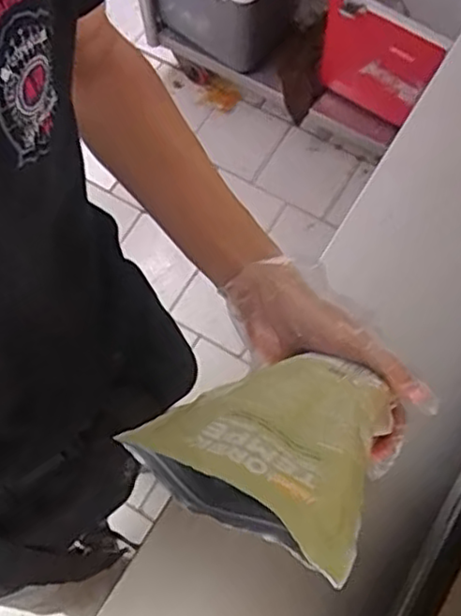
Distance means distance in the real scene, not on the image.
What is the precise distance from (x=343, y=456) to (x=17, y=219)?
0.697ft

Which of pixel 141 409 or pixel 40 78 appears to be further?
pixel 141 409

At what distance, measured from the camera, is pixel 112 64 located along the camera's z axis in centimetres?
50.5

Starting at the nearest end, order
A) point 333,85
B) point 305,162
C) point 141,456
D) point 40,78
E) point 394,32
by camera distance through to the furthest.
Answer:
1. point 40,78
2. point 141,456
3. point 394,32
4. point 333,85
5. point 305,162

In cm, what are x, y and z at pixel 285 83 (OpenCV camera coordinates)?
(13.7, -56.3, 169.2)

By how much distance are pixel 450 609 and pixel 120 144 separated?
0.432 meters

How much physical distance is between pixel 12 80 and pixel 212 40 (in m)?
1.440

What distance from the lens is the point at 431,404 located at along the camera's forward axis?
18.54 inches

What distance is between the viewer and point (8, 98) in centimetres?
29.0

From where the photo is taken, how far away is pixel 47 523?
510mm

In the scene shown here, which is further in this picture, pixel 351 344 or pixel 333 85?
pixel 333 85

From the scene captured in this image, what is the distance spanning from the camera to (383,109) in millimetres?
1539

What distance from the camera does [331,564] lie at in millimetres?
304

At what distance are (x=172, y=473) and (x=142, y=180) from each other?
25.8 centimetres

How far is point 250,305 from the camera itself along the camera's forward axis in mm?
510

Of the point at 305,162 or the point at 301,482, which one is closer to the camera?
the point at 301,482

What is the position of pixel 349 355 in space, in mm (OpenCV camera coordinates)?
(84, 34, 472)

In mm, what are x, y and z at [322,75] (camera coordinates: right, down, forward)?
(224, -564, 1637)

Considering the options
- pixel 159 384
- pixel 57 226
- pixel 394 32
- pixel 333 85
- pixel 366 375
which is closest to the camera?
pixel 57 226

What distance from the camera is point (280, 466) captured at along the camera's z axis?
34.3 centimetres

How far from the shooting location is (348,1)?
136.9cm

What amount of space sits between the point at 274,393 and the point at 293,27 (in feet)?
4.935

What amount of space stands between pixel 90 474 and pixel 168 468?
0.666ft
